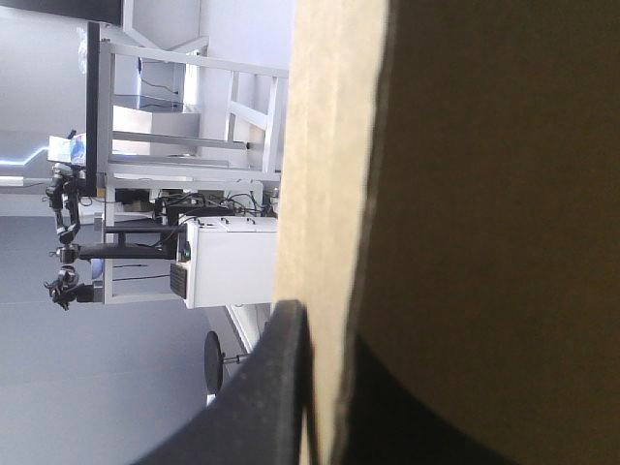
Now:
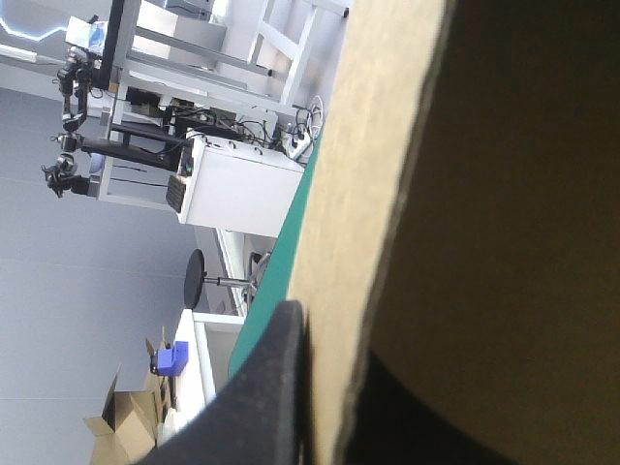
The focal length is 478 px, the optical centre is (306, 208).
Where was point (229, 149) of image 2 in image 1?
[222, 226]
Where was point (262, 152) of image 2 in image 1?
[254, 221]
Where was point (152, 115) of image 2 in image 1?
[144, 210]
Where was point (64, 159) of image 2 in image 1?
[65, 271]
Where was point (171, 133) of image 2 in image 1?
[165, 222]
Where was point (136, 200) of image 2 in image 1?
[141, 295]
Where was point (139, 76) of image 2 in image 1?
[125, 176]
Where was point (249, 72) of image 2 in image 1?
[228, 149]
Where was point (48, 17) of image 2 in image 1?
[30, 141]
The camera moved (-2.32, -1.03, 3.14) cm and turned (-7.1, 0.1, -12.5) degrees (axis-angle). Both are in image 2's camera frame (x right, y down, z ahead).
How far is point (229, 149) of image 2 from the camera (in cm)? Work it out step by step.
Same point in image 1: (222, 226)
Lens distortion: small
Without the rotation = (222, 226) rotated by (7.1, -0.1, 12.5) degrees = (225, 148)
Parallax in x = 225 − 229 = -4 px, too small to triangulate
Depth ≈ 248.9 cm
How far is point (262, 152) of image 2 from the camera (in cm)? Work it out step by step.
Same point in image 1: (254, 221)
Lens distortion: small
Without the rotation = (254, 221) rotated by (7.1, -0.1, 12.5) degrees = (258, 150)
Parallax in x = 258 − 262 = -4 px, too small to triangulate
Depth ≈ 270.5 cm
